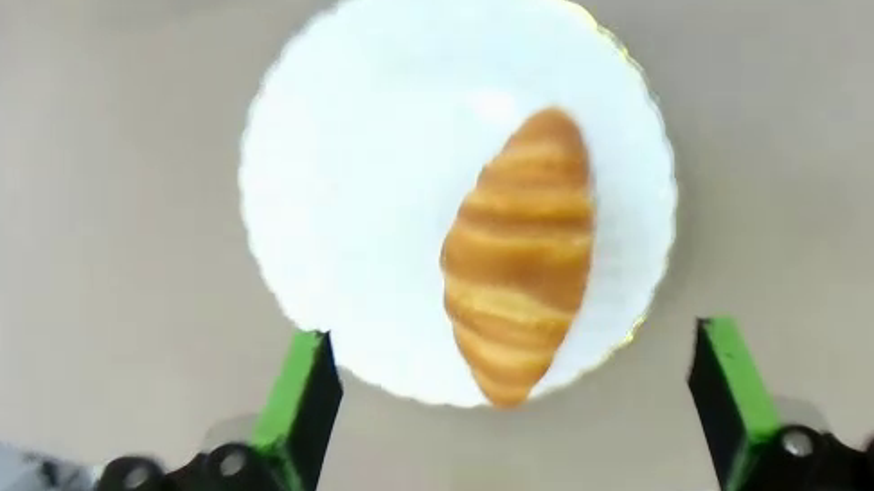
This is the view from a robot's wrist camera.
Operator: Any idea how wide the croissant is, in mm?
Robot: approx. 65 mm
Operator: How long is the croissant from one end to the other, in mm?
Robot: approx. 120 mm
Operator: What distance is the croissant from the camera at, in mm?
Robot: approx. 275 mm
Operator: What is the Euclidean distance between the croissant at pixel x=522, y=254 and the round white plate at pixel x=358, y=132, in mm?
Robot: approx. 104 mm
